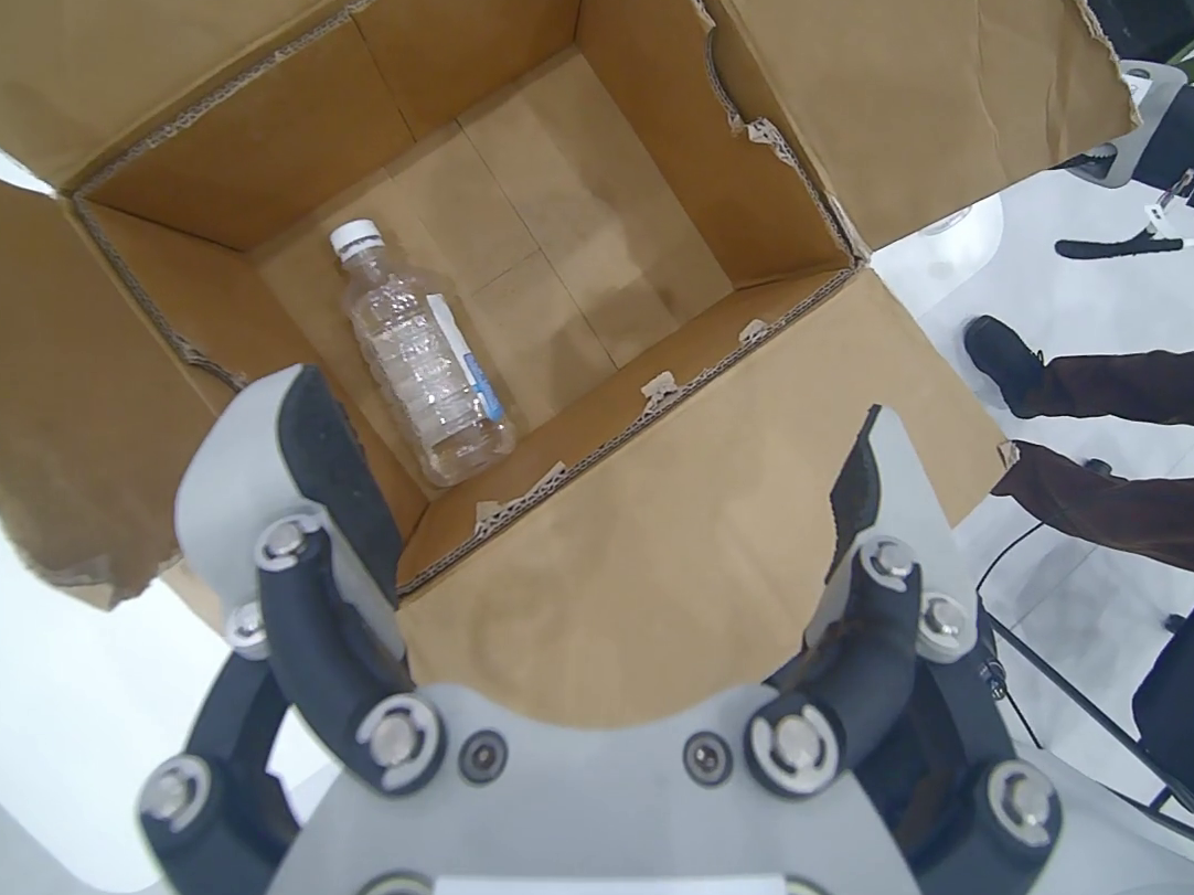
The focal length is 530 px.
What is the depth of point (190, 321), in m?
0.244
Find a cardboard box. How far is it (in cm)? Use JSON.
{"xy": [650, 95], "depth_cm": 34.2}
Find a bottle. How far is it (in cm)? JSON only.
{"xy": [439, 394], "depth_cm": 34.4}
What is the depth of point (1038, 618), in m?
1.258
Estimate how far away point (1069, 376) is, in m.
1.023
